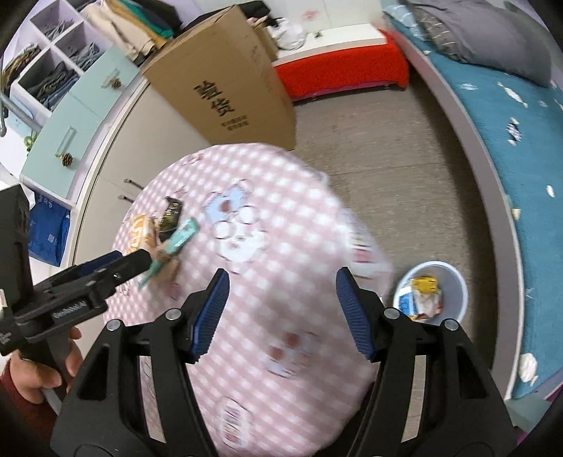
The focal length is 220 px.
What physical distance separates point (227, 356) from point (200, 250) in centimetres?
15.1

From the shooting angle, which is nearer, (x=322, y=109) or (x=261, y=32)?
(x=261, y=32)

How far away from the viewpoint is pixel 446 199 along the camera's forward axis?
0.785 meters

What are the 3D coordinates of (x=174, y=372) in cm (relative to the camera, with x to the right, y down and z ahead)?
(-3.2, 4.6, 4.6)

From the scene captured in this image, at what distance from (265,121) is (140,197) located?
781 mm

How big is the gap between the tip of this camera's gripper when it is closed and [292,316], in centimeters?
10.7

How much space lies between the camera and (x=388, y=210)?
884 millimetres

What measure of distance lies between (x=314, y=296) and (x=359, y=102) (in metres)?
1.307

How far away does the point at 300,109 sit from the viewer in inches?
51.39

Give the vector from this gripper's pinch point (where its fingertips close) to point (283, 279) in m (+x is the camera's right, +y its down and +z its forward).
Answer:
(-0.001, 0.032, 0.101)

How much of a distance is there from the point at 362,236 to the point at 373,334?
16.8cm

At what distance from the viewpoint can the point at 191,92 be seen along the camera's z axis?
0.807 m

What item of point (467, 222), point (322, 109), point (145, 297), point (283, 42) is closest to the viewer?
point (145, 297)

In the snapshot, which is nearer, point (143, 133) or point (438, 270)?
point (438, 270)

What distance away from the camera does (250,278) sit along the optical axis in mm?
245

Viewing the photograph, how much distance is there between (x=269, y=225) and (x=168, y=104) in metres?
0.988

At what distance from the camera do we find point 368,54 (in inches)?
34.37

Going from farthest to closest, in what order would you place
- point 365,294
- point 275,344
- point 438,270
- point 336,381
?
point 438,270 → point 275,344 → point 336,381 → point 365,294

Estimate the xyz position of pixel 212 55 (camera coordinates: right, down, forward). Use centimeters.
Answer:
(-27.2, -62.2, 63.7)

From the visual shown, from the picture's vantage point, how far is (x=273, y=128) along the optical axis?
1069 millimetres

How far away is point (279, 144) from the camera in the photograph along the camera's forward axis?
116.9cm

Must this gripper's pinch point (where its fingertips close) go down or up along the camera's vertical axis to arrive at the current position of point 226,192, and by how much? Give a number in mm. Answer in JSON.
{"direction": "up", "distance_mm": 72}

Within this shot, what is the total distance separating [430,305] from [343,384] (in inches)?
26.36

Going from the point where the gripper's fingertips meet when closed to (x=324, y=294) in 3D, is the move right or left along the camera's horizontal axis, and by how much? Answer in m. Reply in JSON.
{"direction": "right", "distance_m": 0.040}

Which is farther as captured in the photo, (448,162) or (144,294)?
(448,162)

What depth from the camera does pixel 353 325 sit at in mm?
85

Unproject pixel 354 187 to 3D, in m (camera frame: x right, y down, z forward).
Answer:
(0.335, -0.136, 0.982)
